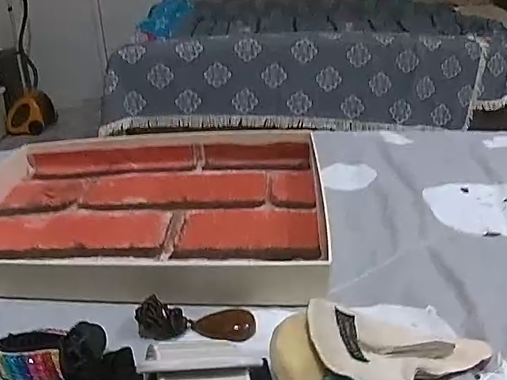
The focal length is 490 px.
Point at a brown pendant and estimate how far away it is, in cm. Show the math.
Position in the image: (231, 325)
Endpoints: (192, 325), (256, 325)
Size in the image = 256 - 192 = 64 px
True size ≈ 4.0 cm
Distance from the camera = focal length × true size / size in the image = 490 × 4.0 / 64 = 30.6 cm
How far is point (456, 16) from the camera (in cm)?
240.9
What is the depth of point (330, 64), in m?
1.428
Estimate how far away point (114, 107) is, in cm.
151.2
